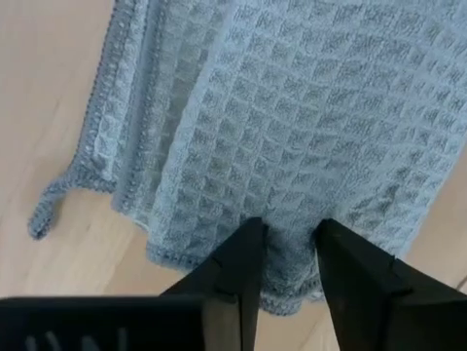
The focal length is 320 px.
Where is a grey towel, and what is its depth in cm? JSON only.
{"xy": [313, 127], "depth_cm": 9.1}
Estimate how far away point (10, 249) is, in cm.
12.3
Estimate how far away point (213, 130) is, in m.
0.093
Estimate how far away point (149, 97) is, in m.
0.104
